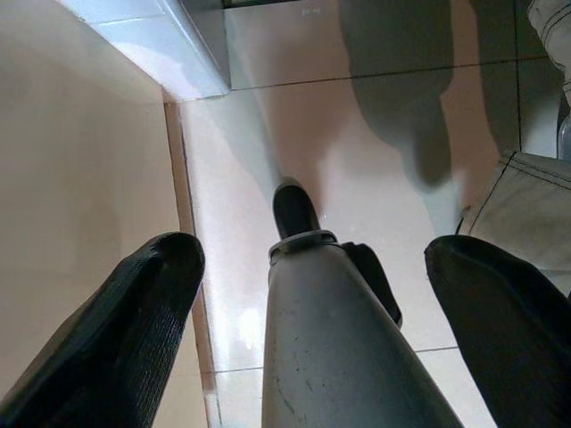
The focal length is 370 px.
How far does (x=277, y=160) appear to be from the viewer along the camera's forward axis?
59.8cm

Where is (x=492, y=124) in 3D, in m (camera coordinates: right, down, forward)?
(0.330, -0.144, 0.583)

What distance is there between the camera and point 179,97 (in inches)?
22.54

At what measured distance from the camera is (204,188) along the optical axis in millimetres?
604

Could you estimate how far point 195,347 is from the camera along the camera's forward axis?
25.23 inches

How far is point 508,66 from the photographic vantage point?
56.9 centimetres

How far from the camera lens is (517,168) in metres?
0.337

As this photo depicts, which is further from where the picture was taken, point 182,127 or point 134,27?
point 182,127

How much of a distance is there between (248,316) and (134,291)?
59.5 cm

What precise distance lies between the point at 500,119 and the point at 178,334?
0.641m

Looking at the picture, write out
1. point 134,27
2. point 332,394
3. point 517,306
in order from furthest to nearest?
1. point 134,27
2. point 332,394
3. point 517,306

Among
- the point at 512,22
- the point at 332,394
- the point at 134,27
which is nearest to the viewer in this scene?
the point at 332,394

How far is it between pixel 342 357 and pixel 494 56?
2.010 feet

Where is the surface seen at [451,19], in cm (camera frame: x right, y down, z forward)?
(25.4, -30.2, 56.0)

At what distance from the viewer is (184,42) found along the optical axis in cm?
41.0

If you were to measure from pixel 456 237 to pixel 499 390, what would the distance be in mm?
36

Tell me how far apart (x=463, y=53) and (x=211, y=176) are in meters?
0.445

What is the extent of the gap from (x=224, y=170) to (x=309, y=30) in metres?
0.256

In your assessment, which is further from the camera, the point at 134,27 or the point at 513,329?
the point at 134,27

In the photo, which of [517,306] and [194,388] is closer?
[517,306]

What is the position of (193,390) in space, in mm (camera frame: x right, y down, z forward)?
(-159, 297, 608)

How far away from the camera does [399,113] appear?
1.911ft

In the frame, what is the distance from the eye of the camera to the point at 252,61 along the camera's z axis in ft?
1.865
